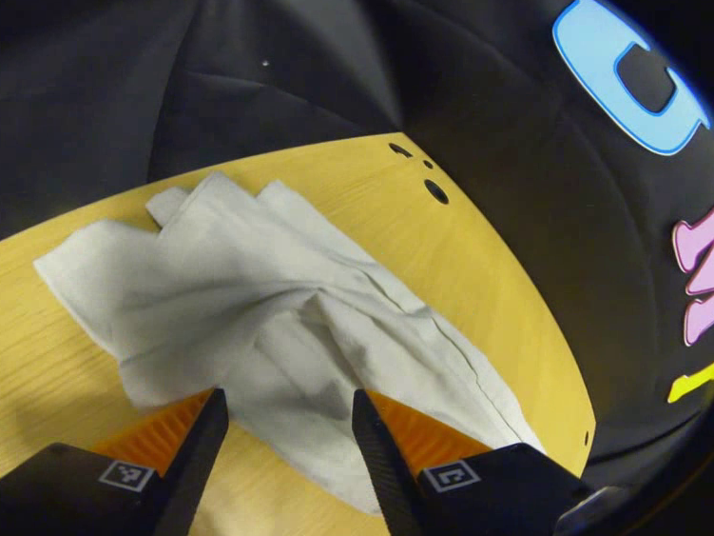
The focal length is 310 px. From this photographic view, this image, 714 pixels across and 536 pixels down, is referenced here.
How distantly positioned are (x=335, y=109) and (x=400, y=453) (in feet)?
1.967

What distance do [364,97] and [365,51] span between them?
0.109 metres

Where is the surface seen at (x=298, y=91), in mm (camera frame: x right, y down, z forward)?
(-90, -373, 473)

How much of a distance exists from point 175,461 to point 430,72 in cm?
62.8

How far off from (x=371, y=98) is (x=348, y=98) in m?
0.045

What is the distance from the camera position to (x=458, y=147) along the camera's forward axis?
51.8 cm

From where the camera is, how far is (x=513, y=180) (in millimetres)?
490

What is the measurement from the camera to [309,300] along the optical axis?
0.174 metres

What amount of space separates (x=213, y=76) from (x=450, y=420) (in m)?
0.623

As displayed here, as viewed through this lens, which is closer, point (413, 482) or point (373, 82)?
point (413, 482)

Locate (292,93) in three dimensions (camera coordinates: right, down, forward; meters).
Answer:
(-0.101, -0.369, 0.473)

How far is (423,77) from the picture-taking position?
45.3cm

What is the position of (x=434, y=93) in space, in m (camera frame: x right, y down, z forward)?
(0.162, -0.357, 0.467)

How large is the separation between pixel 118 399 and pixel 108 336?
35mm

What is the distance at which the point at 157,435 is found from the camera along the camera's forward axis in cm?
7.2

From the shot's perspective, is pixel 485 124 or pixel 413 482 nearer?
pixel 413 482

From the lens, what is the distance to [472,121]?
46.4 cm

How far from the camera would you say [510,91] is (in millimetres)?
377

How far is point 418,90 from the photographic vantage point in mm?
482

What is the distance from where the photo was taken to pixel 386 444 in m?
0.090
